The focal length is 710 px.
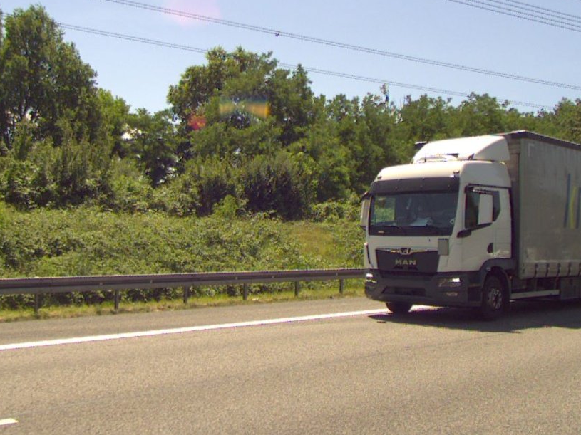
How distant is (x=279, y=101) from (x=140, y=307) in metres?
43.6

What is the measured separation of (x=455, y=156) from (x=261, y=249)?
9.96 m

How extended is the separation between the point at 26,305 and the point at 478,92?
199ft

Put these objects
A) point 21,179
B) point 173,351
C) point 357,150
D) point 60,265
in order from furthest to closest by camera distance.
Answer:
1. point 357,150
2. point 21,179
3. point 60,265
4. point 173,351

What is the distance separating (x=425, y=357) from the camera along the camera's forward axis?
9295 mm

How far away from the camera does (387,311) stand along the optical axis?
15.0 meters

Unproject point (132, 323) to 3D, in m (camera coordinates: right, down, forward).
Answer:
(-2.80, 1.81, 12.23)

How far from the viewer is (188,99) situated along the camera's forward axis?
207 ft

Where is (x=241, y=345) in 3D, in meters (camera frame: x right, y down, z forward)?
(-0.71, 1.74, 9.92)

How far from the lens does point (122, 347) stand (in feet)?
30.7

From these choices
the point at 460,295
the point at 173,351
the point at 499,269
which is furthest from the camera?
the point at 499,269

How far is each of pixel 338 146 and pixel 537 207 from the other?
154ft

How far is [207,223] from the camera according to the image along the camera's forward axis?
959 inches

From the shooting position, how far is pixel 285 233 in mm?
25228

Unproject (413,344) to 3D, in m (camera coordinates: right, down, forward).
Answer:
(1.75, 1.77, 10.53)

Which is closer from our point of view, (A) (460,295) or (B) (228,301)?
(A) (460,295)

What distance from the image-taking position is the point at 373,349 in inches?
385

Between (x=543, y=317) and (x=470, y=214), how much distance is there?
262cm

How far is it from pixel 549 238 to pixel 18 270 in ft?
38.9

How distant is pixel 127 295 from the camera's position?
680 inches

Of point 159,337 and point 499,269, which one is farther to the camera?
point 499,269

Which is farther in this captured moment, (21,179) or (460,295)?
(21,179)

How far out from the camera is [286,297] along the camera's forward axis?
1826cm
